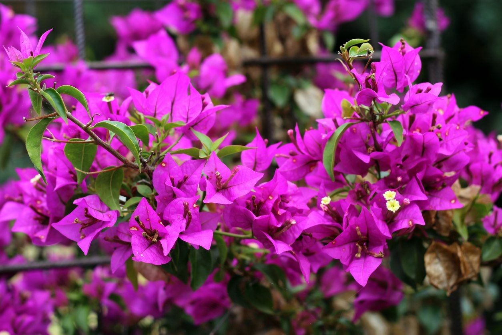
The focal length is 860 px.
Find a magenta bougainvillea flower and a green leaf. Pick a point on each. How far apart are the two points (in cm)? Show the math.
Magenta bougainvillea flower: pixel (360, 245), depth: about 52.1 cm
Green leaf: pixel (37, 144), depth: about 48.7 cm
Difference across the image: about 19.8 cm
Depth difference = 52.1 - 48.7 = 3.4 cm
Distance = sqrt(difference across the image^2 + depth difference^2) = sqrt(19.8^2 + 3.4^2) = 20.1 cm
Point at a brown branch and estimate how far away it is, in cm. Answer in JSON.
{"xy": [102, 142], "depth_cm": 49.7}
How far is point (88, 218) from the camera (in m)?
0.524
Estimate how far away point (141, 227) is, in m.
0.502
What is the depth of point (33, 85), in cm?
47.8
